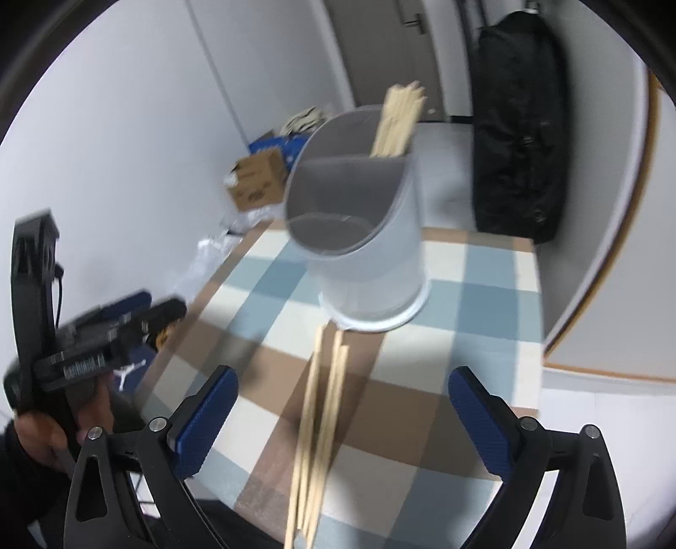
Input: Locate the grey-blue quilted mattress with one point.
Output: Not in frame.
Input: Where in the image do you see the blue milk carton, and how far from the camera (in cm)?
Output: No blue milk carton in view.
Input: Estimate depth: the black backpack. Report lengths in cm.
Output: 25.3 cm.
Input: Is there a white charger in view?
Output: No.
Input: Is the spot at <256, 139> more than 220 cm from where the picture was taken?
Output: No.
Input: Locate the frosted grey divided utensil holder with one point.
Output: <363, 254>
Input: Give the pixel coordinates of the checked tablecloth.
Output: <486, 308>
